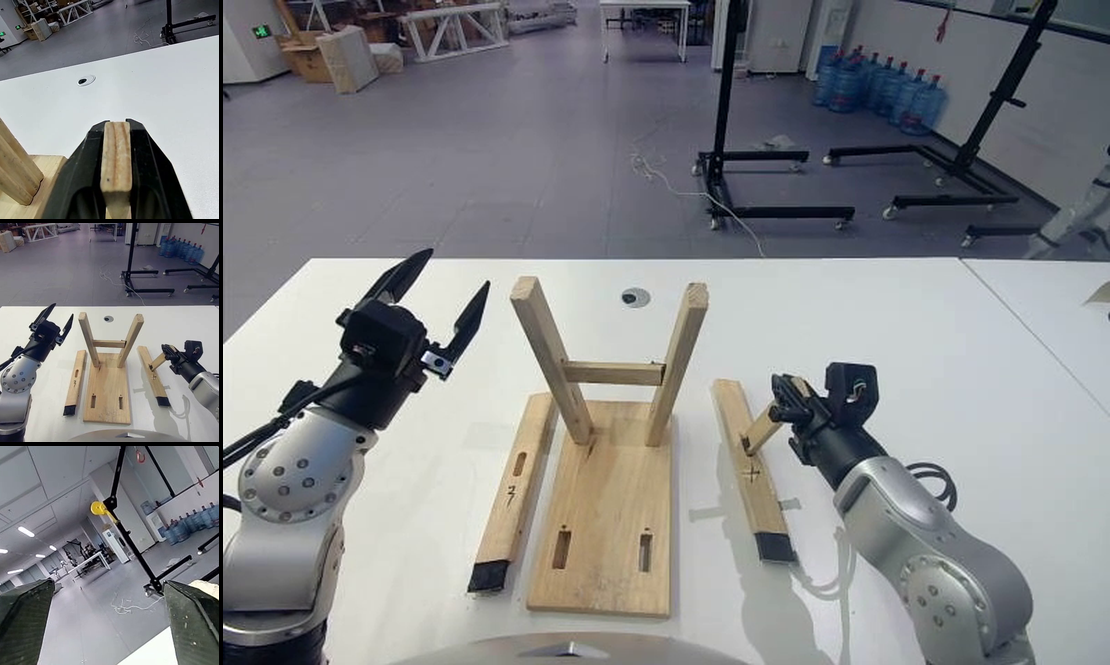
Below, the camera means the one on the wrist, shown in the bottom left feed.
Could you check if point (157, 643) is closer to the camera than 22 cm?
No

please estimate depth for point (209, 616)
6 cm

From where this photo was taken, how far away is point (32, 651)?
7 cm

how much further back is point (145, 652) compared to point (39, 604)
41 cm

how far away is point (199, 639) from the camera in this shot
6 cm

